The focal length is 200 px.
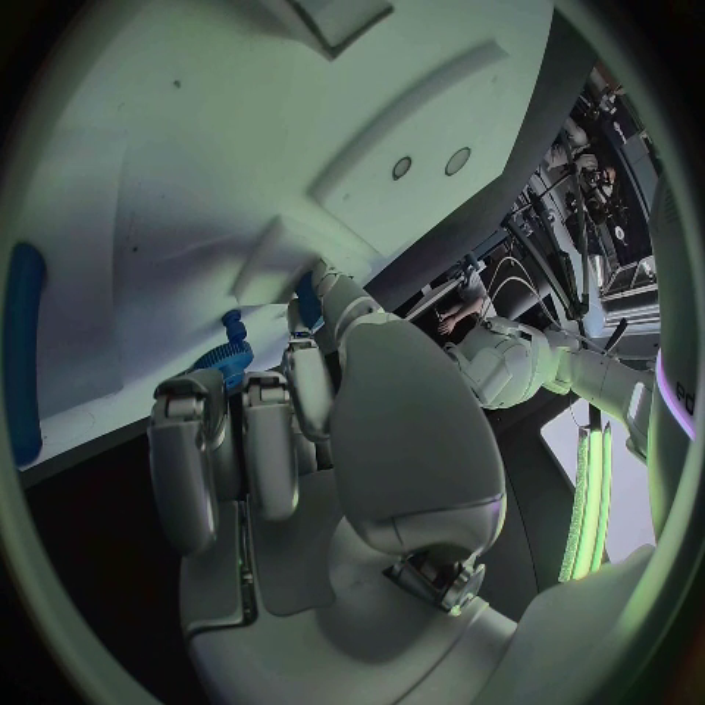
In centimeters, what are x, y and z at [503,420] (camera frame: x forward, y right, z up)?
(212.8, 211.5, -74.2)

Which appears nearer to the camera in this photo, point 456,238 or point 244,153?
point 244,153

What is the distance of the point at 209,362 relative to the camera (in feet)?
0.45

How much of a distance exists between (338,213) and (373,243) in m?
0.05

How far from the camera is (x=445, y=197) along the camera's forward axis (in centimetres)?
13.2

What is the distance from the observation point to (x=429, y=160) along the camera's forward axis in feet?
0.28

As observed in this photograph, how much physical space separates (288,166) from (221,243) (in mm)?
39

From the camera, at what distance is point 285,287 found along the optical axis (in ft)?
0.40

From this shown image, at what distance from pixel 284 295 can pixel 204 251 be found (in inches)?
2.55

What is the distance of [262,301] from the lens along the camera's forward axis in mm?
118

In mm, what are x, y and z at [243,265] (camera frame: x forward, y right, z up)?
(92, -54, 37)

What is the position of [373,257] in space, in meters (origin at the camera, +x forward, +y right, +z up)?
(0.175, 0.026, 0.070)

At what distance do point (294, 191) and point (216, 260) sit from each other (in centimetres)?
4.4

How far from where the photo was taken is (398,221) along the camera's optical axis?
5.12 inches

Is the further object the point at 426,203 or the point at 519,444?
the point at 519,444

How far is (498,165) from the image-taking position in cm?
12.1

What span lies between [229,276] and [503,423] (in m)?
3.02

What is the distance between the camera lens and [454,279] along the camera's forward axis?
1368 mm

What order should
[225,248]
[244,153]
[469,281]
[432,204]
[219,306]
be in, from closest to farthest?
[244,153], [225,248], [219,306], [432,204], [469,281]

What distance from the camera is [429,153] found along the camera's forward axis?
0.08 meters

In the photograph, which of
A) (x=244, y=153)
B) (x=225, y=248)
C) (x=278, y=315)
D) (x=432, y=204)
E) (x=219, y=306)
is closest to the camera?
(x=244, y=153)

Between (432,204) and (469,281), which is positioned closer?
(432,204)

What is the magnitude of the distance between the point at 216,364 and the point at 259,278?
0.08 meters
